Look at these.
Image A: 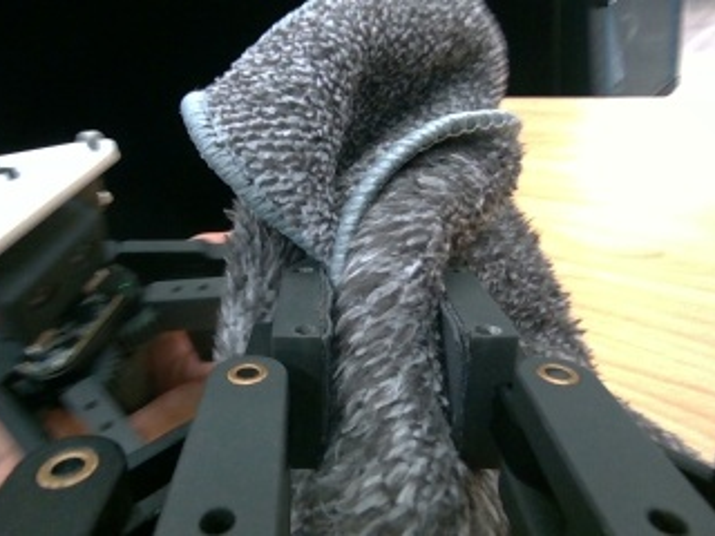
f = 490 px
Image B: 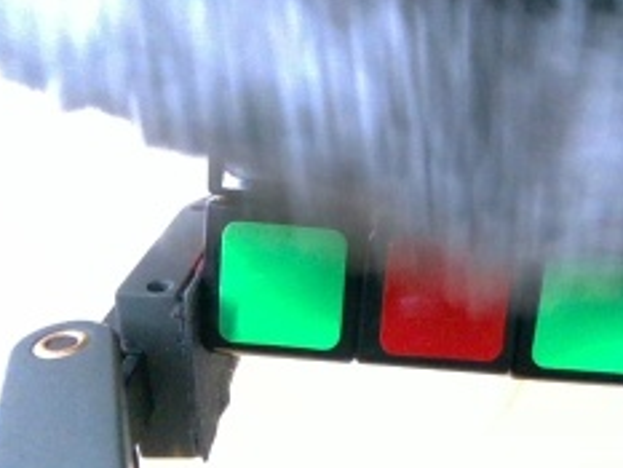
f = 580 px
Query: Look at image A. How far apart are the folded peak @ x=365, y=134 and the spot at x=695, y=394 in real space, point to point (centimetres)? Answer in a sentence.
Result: The folded peak @ x=365, y=134 and the spot at x=695, y=394 are 22.7 centimeters apart.
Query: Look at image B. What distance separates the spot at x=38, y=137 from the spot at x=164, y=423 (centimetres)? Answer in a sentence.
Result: The estimated distance from the spot at x=164, y=423 to the spot at x=38, y=137 is 27.9 centimeters.
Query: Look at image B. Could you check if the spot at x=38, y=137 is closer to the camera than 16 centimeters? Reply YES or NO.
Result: NO
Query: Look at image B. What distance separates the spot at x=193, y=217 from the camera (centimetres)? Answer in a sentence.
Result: The camera is separated from the spot at x=193, y=217 by 9.6 centimeters.
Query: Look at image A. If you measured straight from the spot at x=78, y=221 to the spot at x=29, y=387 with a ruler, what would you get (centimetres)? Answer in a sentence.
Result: The direct distance between the spot at x=78, y=221 and the spot at x=29, y=387 works out to 5.7 centimeters.
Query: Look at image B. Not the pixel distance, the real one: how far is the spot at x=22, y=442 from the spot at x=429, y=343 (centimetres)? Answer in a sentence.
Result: The spot at x=22, y=442 and the spot at x=429, y=343 sit about 4.8 centimeters from each other.
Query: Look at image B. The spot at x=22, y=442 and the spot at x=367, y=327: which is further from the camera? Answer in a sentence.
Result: From the camera's viewpoint, the farther of the spot at x=22, y=442 and the spot at x=367, y=327 is the spot at x=367, y=327.
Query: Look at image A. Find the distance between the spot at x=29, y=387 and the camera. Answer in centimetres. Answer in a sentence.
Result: The distance from the camera to the spot at x=29, y=387 is 15.4 centimeters.
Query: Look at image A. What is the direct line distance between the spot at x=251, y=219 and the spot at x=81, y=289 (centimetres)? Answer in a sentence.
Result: The direct distance between the spot at x=251, y=219 and the spot at x=81, y=289 works out to 10.1 centimeters.
